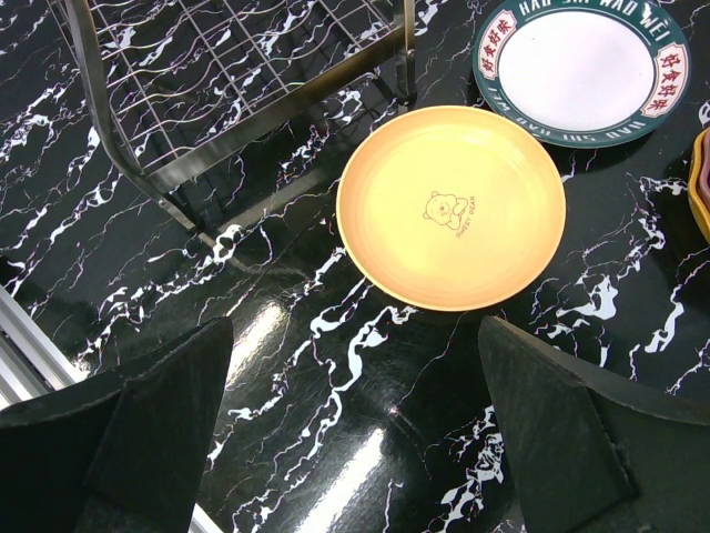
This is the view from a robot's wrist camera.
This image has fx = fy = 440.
(1) Would you mind estimating how wide the orange plate at (452, 207) is?
Solution: Around 7.8 inches across.
